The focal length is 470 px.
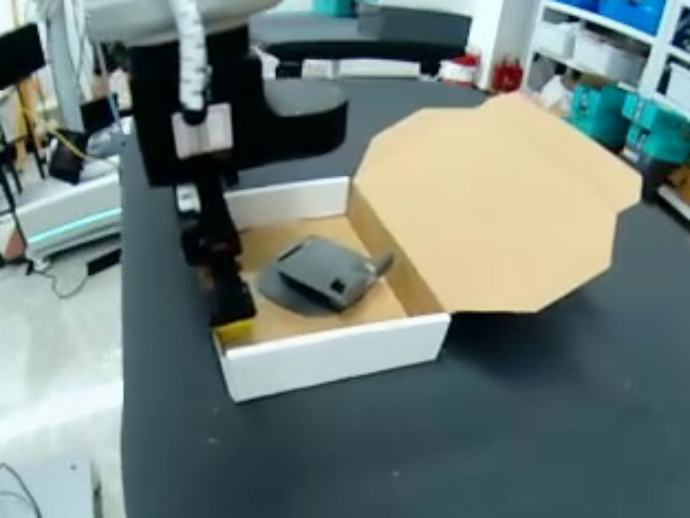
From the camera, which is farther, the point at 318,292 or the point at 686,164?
the point at 686,164

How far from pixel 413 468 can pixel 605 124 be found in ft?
9.381

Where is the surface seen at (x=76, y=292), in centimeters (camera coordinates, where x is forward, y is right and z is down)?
(152.0, -99.5, 5.5)

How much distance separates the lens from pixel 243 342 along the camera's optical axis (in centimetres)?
29.5

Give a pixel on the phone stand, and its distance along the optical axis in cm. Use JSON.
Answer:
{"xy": [322, 274], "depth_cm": 34.6}

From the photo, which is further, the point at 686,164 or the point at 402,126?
the point at 686,164

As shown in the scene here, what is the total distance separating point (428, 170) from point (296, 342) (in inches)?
7.57

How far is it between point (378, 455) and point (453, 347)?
10.7cm

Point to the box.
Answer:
[318,325]

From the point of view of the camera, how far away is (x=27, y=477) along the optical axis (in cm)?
83.4

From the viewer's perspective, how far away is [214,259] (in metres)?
0.237

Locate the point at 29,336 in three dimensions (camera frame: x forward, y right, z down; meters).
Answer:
(1.340, -1.106, 0.180)

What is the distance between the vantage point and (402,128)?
1.404 feet

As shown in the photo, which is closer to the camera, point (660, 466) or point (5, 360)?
point (660, 466)

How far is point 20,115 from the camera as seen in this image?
1.988 metres

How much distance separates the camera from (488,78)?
346.7 cm

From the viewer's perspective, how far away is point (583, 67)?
275.4cm

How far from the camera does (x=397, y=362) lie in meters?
0.296

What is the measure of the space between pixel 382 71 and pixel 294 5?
85.8 cm
